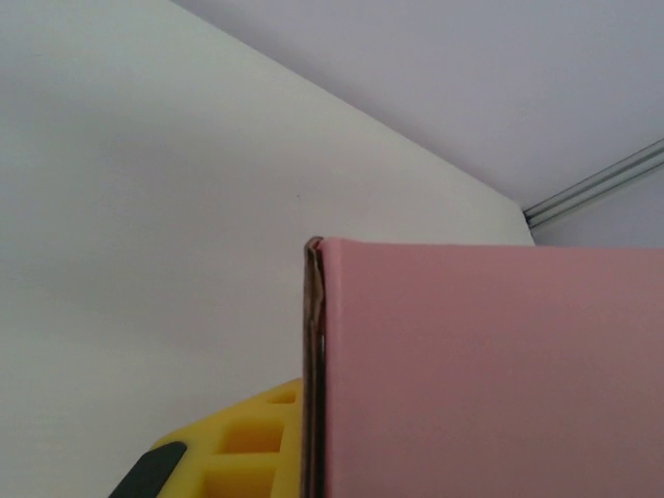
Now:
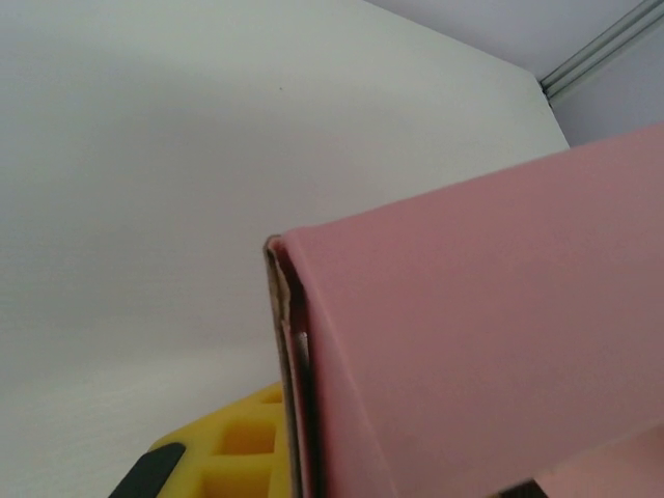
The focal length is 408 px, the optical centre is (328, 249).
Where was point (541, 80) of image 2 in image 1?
[525, 210]
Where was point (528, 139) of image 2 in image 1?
hidden
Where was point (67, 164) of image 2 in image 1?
[87, 248]
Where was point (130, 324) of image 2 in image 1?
[115, 431]
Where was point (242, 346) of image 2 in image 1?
hidden
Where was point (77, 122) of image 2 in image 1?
[105, 206]
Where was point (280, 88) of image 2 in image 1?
[299, 194]
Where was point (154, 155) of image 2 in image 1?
[172, 247]
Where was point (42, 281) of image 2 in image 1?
[33, 374]
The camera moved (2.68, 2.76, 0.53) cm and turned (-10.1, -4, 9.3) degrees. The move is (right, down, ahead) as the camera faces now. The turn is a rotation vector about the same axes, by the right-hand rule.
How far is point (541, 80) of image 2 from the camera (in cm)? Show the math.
In image 1: (525, 210)
Lens distortion: small
Corrected for the turn = (525, 210) rotated by (10.1, 4, -9.3) degrees = (555, 96)
Disparity in y = 96 - 80 = 16 px
Pixels from centre = 96 - 249 = -153 px
Depth = (focal length × move down - pixels from centre × move ahead) / disparity = (408 × 2.76 - (-153) × 0.53) / 16 = (1126.08 - (-81.09)) / 16 = 1207.17 / 16 = 75.4 cm
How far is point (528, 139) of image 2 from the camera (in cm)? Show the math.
In image 1: hidden, so can't triangulate
Depth ≈ 57.1 cm
